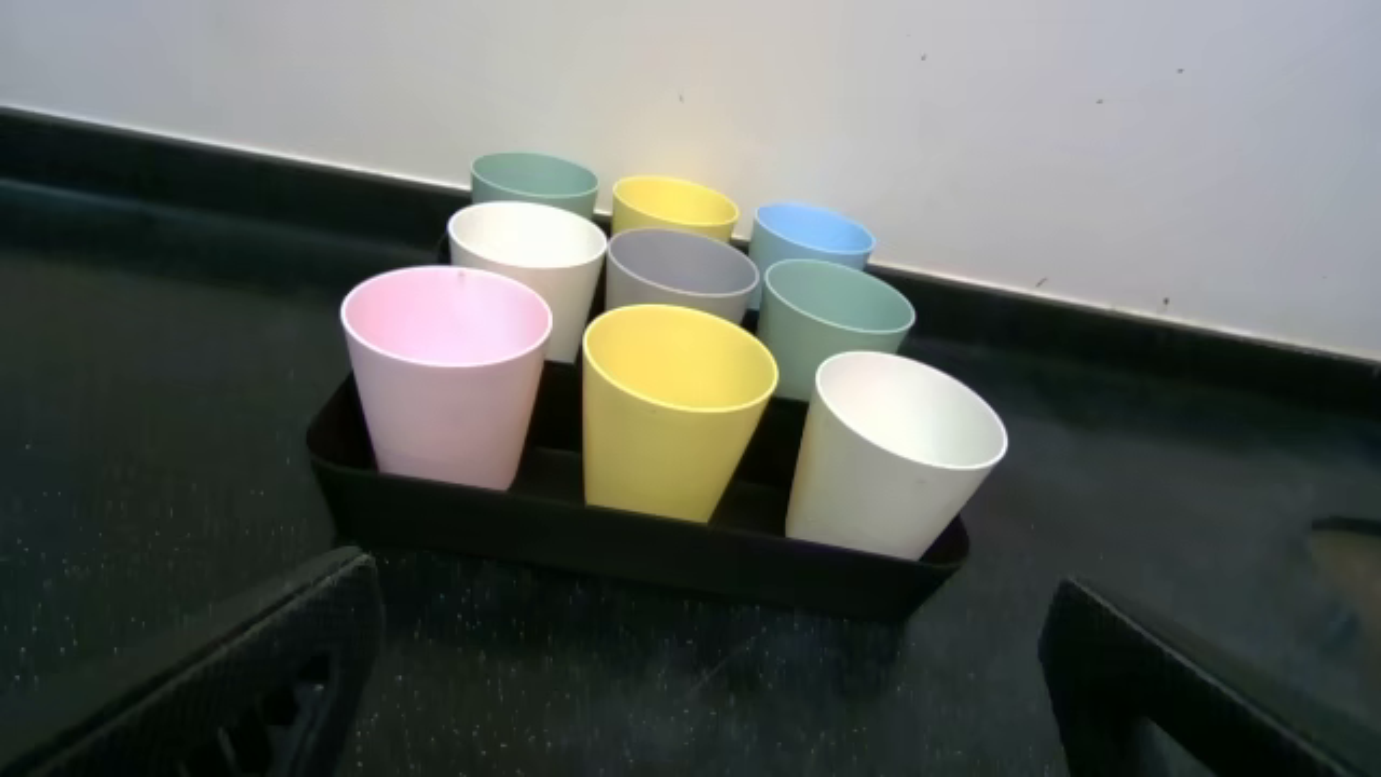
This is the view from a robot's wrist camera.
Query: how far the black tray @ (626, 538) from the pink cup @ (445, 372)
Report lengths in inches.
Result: ~3.7 inches.
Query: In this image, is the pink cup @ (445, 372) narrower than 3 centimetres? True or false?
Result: False.
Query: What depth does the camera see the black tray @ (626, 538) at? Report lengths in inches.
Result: ~10.7 inches.
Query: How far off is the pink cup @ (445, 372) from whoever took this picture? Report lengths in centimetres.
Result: ~23.8 centimetres.
